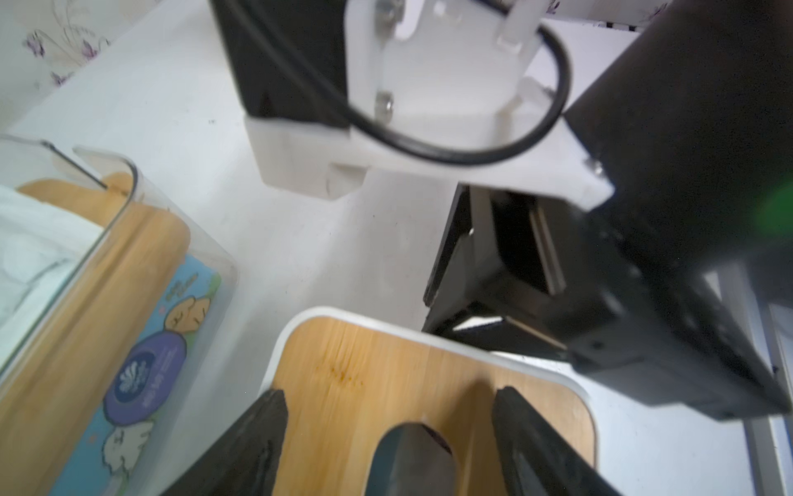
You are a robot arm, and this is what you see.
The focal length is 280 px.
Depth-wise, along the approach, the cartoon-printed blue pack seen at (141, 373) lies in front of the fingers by 0.05 metres.
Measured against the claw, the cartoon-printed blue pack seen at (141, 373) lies left.
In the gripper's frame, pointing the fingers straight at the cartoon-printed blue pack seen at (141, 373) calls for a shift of 0.14 metres to the left and 0.04 metres down.
